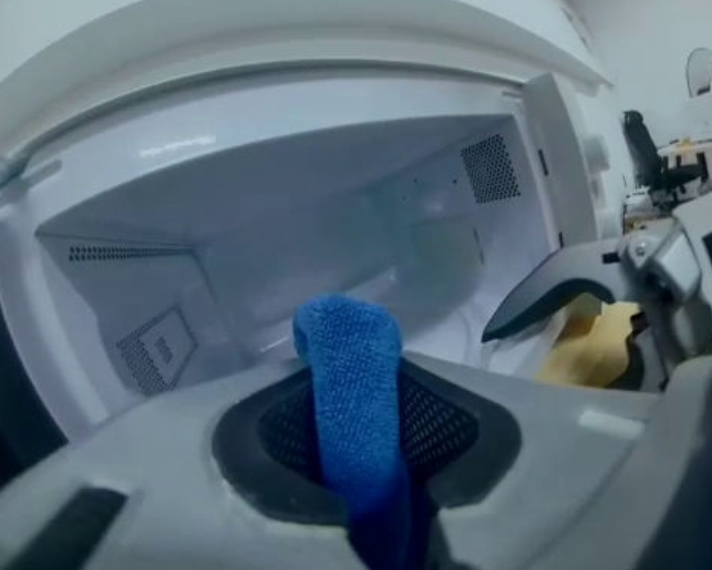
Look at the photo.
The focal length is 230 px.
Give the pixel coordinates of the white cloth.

Not visible

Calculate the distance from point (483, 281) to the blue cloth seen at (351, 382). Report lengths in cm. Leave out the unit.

22.0

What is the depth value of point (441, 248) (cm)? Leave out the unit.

27.8

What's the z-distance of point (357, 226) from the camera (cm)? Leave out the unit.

37.3

